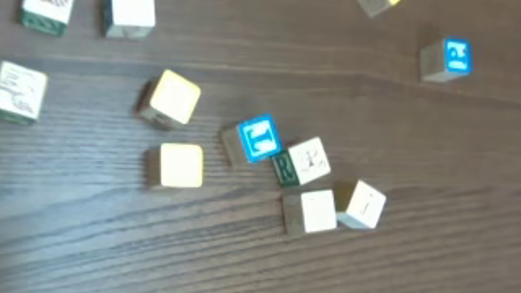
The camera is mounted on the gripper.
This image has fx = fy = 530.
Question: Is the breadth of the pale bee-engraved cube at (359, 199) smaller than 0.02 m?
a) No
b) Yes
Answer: a

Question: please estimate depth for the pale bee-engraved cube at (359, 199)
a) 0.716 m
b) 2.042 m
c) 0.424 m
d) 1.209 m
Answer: c

